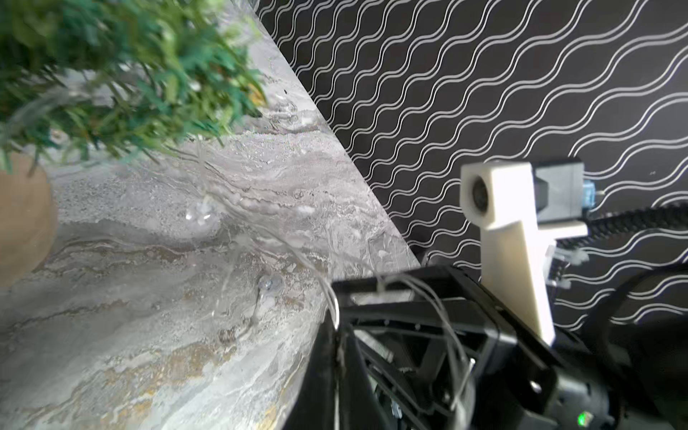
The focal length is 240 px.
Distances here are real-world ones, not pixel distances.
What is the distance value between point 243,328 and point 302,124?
343mm

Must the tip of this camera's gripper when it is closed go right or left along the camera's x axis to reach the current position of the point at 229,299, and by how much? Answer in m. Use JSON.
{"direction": "left", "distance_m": 0.114}

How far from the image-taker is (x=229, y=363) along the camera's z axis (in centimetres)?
22.8

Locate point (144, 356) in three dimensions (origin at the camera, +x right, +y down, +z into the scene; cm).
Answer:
(-15.5, 11.4, 19.1)

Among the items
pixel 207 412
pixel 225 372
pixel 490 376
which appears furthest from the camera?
pixel 225 372

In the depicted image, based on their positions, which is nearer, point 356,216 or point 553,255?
point 553,255

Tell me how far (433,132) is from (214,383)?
49.5 centimetres

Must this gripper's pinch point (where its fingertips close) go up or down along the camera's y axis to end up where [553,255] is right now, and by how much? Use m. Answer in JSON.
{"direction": "up", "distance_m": 0.024}

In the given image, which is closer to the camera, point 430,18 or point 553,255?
point 553,255

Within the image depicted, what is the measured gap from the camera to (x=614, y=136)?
35.5 cm

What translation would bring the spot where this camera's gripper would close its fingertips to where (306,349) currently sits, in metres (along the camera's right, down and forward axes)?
(-0.039, 0.111, 0.189)

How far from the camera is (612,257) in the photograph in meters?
0.40

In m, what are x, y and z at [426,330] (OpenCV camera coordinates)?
(0.048, 0.065, 0.132)

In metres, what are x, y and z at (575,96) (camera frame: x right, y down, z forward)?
(0.358, -0.151, 0.363)

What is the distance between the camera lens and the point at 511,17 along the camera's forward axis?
0.37 m

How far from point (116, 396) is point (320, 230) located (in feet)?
0.86

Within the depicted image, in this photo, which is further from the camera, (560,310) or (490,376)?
(560,310)

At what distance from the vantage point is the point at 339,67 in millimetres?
547

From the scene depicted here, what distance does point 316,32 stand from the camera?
550mm

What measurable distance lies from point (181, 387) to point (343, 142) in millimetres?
513

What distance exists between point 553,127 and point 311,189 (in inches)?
15.87

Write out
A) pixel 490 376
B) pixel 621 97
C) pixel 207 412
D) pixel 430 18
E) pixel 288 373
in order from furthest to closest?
1. pixel 430 18
2. pixel 621 97
3. pixel 288 373
4. pixel 207 412
5. pixel 490 376

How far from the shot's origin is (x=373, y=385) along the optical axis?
0.216ft

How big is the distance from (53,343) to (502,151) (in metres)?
0.59

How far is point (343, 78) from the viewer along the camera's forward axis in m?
0.55

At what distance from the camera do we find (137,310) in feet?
0.66

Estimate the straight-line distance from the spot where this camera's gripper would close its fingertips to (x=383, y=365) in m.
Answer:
0.06
